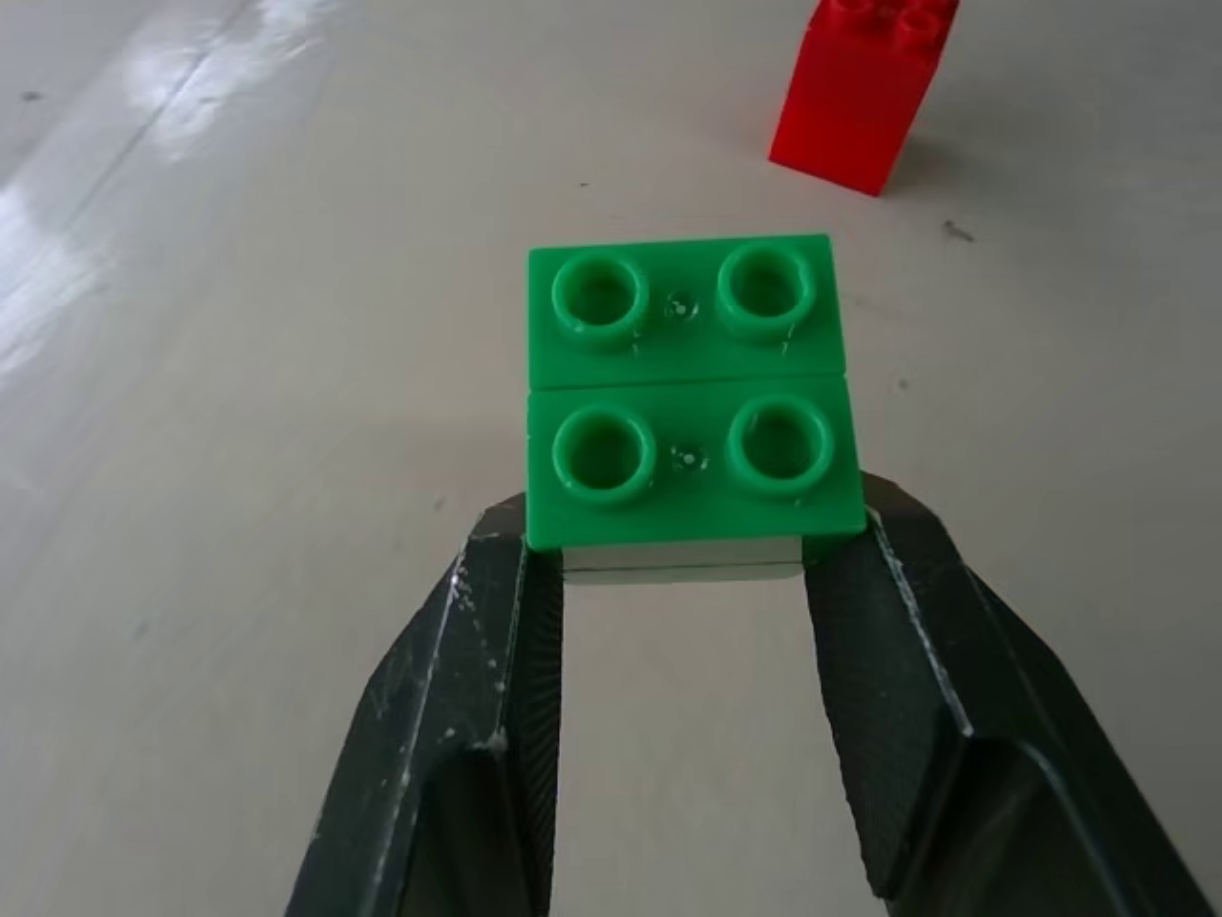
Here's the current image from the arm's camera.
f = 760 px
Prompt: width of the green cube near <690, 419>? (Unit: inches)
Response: 1.3 in

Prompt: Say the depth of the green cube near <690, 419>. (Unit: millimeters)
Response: 80 mm

